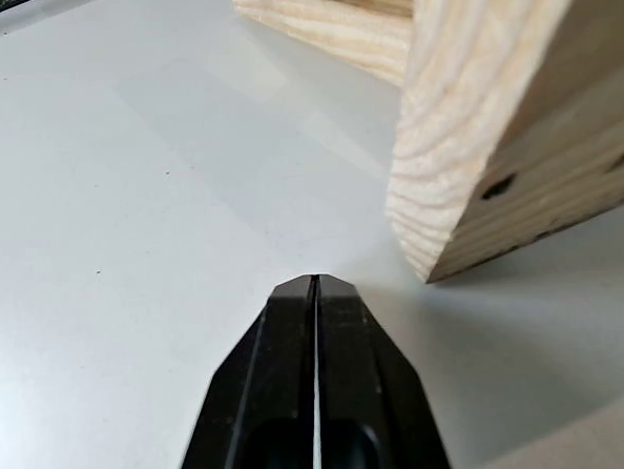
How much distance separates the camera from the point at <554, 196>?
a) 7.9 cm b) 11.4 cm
a

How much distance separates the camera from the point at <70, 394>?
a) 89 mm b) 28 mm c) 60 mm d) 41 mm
a

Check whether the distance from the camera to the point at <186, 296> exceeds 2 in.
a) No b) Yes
b

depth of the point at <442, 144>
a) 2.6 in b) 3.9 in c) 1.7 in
a

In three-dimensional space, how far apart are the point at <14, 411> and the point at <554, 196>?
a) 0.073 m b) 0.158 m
b

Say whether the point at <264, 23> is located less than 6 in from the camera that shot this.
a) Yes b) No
b

